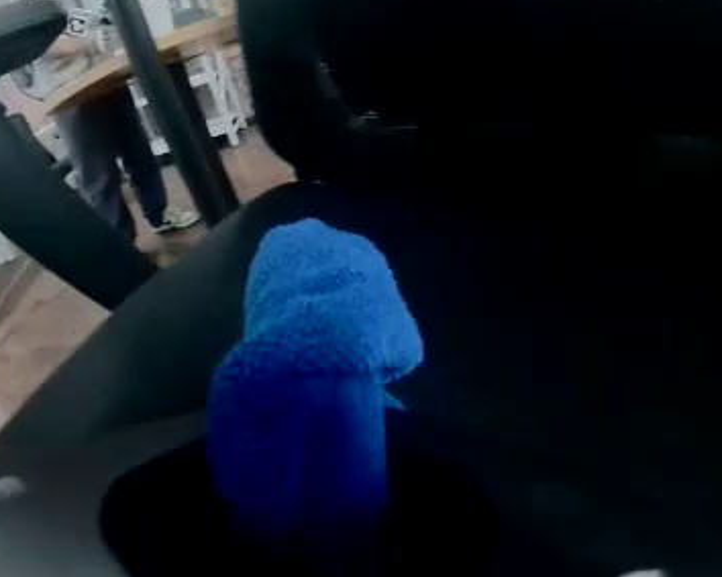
**Which is nearer to us in this shot, pixel <153, 198> or pixel <215, 421>?**
pixel <215, 421>

**I want to know how far pixel <241, 406> is from the camera. Measure in millimeters.**
65

**Give me the range from the camera to pixel <180, 306>. Measure in millimeters.**
172

**Please compare pixel <274, 37> and pixel <306, 357> and say which is nearer to the camera.**
pixel <306, 357>

**What's the camera's distance to pixel <260, 490>? Measure in millimeters.**
65

**How far is pixel <153, 198> to pixel <215, 421>? Measure in millimeters.**
1556

